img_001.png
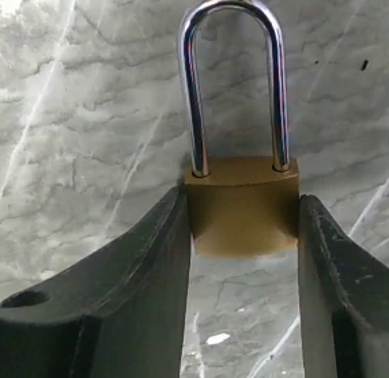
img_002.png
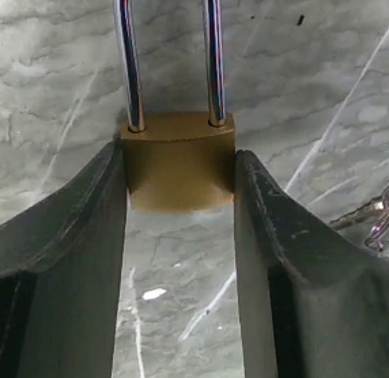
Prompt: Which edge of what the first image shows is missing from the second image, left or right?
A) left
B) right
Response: A

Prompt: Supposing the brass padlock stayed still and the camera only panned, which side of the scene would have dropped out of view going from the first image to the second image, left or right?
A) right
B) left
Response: B

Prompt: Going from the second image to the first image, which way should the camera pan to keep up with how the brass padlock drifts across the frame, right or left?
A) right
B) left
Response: A

